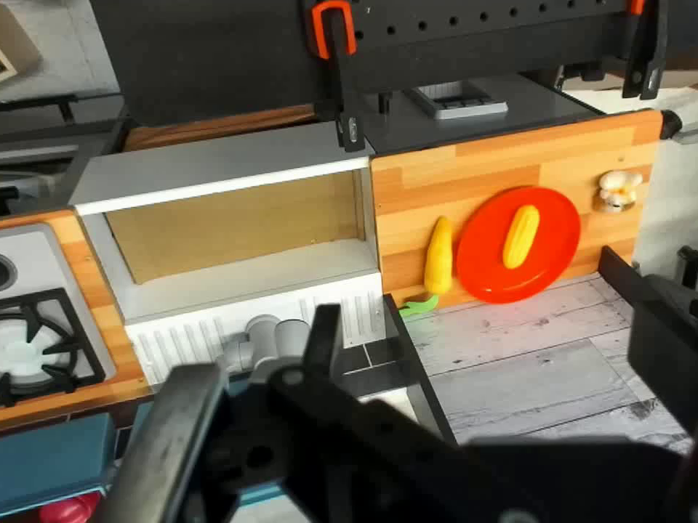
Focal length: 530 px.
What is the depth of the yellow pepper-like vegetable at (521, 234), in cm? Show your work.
Real size: about 10.4 cm
Endpoints: (510, 269), (531, 205)
Apparent size = sqrt((531 - 510)^2 + (269 - 205)^2) = 67 px
Depth = focal length * real size / apparent size = 530 * 10.4 / 67 = 82.3 cm
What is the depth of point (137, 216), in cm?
69.9
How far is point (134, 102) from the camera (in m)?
0.47
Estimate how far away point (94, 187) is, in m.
0.66
